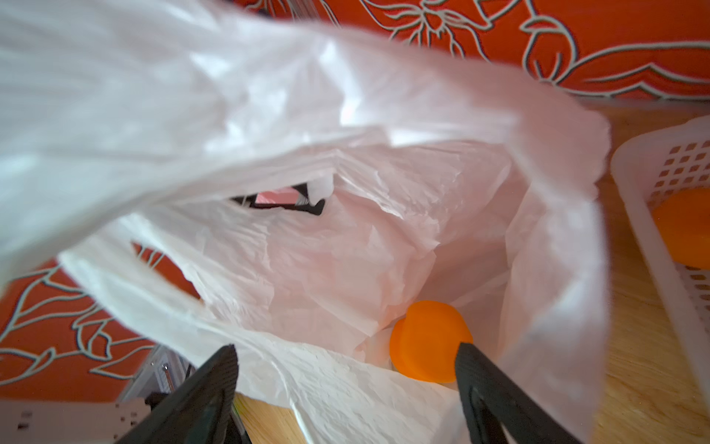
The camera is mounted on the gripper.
Q: Could you estimate how far the spot at pixel (x=127, y=371) is from the camera? A rough figure will do.
A: 61 centimetres
Q: Compared with the spot at pixel (x=562, y=14), is the spot at pixel (x=459, y=49) farther from the camera? Write 1 for yes and 0 for no.
A: 1
Q: Range to the spot at pixel (x=169, y=406)? A rough figure will do.
A: 7 centimetres
Q: Give the depth of the spot at pixel (x=522, y=394) relative to the camera. A rough figure will do.
A: 7 centimetres
Q: The spot at pixel (x=501, y=416) is how far from the camera? A rough figure will do.
A: 7 centimetres
